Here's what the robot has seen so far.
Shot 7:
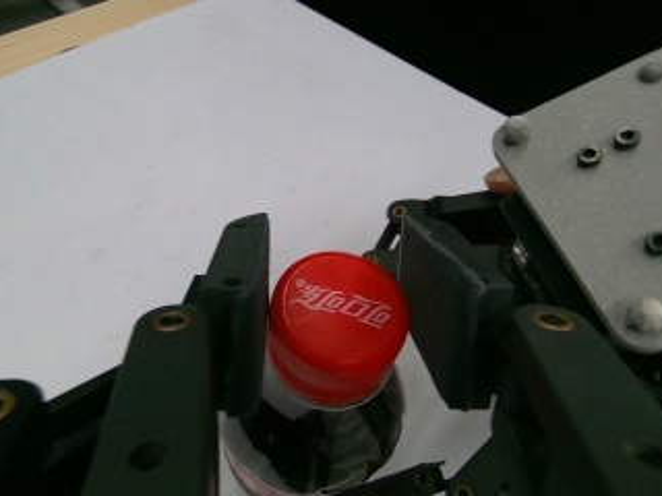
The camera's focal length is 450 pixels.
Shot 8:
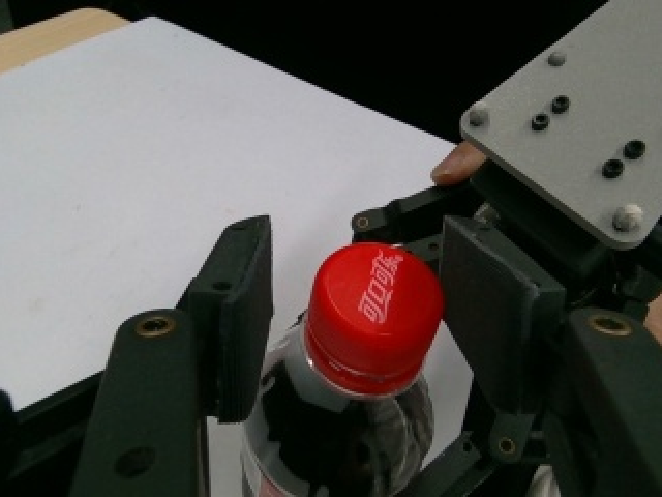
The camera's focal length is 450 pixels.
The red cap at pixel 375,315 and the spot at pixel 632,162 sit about seventy-four millimetres from each other.
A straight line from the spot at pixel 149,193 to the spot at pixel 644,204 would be three hundred thirty-six millimetres long.
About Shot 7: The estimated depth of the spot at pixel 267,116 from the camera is four hundred two millimetres.
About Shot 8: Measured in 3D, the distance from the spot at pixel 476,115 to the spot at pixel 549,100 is twenty millimetres.
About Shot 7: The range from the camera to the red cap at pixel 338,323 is ninety-two millimetres.
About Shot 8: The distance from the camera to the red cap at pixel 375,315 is one hundred seven millimetres.
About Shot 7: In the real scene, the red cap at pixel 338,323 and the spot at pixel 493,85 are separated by six hundred sixty-three millimetres, point to point.
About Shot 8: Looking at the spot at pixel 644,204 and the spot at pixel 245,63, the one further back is the spot at pixel 245,63.
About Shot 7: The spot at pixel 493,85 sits six hundred sixty-one millimetres from the camera.
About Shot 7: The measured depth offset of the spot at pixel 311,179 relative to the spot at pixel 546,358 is three hundred four millimetres.
